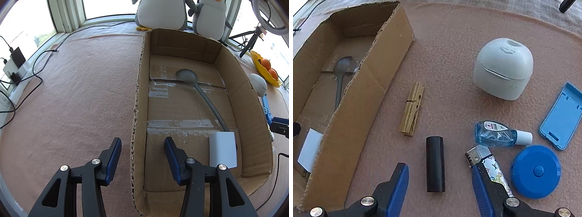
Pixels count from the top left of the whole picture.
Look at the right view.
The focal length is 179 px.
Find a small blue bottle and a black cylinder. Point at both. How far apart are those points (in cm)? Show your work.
Small blue bottle: at (499, 137), depth ≈ 14.6 cm
Black cylinder: at (435, 164), depth ≈ 15.7 cm
Difference across the image ≈ 6.0 cm
Depth difference = 15.7 − 14.6 = 1.1 cm
Distance = √(difference across the image² + depth difference²) = √(6.0² + 1.1²) = 6.1 cm
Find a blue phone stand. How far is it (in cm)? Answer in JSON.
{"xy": [564, 115], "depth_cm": 15.9}
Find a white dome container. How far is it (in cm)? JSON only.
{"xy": [502, 67], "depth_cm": 13.6}
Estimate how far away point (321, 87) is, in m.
0.240
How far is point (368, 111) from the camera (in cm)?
18.1
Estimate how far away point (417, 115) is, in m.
0.191
